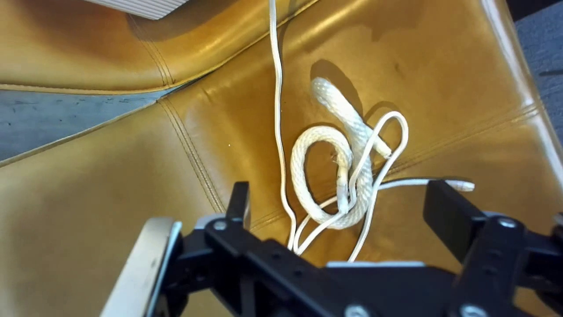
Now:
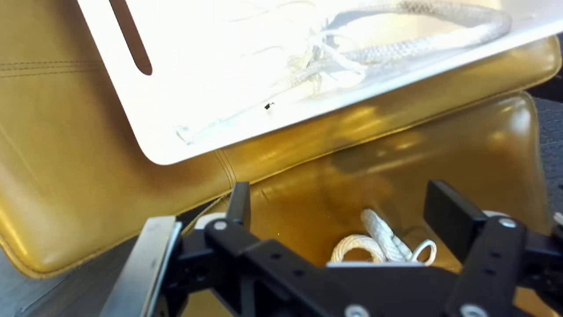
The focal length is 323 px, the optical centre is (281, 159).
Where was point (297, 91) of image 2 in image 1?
out of view
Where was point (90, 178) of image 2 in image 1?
out of view
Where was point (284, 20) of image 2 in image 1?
out of view
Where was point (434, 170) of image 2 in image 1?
[389, 27]
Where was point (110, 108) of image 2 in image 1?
out of view
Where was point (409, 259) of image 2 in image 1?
[377, 140]
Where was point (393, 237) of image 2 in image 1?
[356, 118]
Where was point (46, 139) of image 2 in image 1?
out of view
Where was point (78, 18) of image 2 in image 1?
out of view
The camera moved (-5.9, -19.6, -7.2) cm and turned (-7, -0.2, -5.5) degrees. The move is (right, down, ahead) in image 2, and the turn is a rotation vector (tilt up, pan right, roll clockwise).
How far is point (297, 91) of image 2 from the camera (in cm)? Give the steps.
Same point in image 1: out of view, so can't triangulate
Depth by eye ≈ 42.3 cm
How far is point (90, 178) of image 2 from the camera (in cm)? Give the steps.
Same point in image 1: out of view, so can't triangulate
Depth by eye ≈ 31.0 cm
